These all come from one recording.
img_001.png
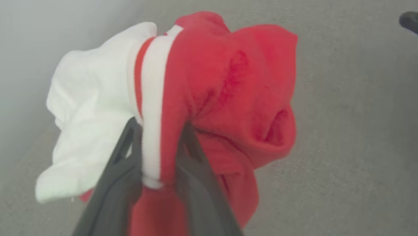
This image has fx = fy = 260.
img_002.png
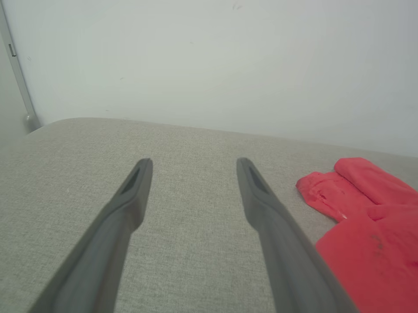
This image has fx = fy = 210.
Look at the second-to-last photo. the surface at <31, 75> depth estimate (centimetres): 42.5
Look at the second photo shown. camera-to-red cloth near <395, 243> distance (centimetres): 20.1
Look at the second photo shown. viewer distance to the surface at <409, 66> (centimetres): 55.6
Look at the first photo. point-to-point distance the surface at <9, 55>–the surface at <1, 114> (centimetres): 11.2
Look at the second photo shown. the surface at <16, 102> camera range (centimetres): 65.6
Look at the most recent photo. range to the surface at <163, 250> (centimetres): 22.0
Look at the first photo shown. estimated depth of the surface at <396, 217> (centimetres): 28.1
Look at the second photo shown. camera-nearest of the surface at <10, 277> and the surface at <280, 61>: surface at <10, 277>
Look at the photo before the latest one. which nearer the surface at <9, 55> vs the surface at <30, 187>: surface at <30, 187>
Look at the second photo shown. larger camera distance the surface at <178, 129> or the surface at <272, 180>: surface at <178, 129>
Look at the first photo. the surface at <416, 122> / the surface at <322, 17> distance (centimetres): 19.2
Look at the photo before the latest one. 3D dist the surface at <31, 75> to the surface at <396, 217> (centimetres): 54.5
